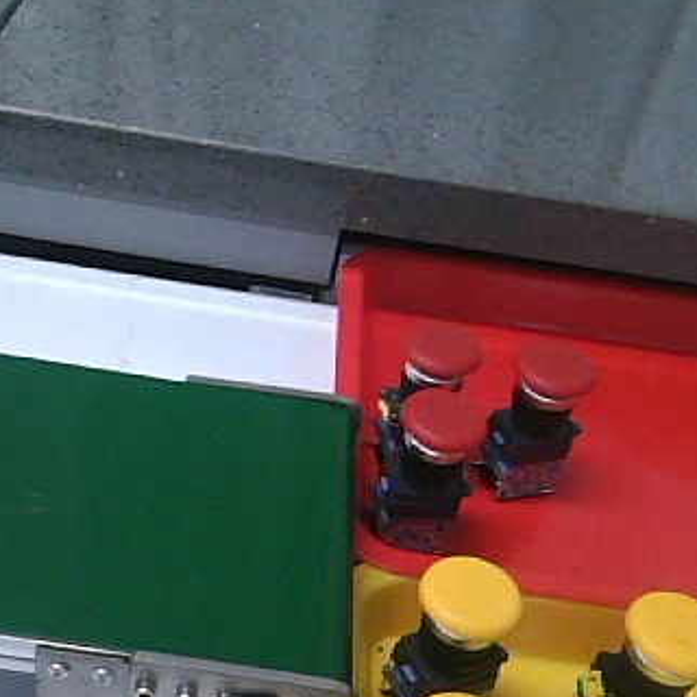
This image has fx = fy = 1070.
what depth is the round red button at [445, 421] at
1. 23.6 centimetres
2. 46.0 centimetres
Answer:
2
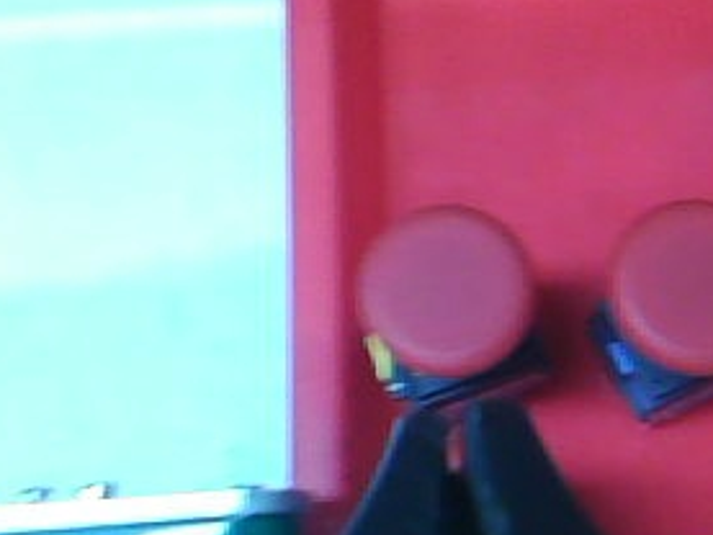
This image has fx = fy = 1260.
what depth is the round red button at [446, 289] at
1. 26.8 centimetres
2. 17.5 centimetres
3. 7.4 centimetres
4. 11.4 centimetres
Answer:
1
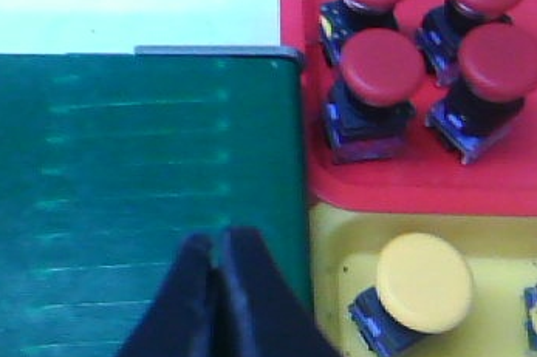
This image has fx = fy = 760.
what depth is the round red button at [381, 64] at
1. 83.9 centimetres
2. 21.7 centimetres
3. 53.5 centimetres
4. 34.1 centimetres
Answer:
4
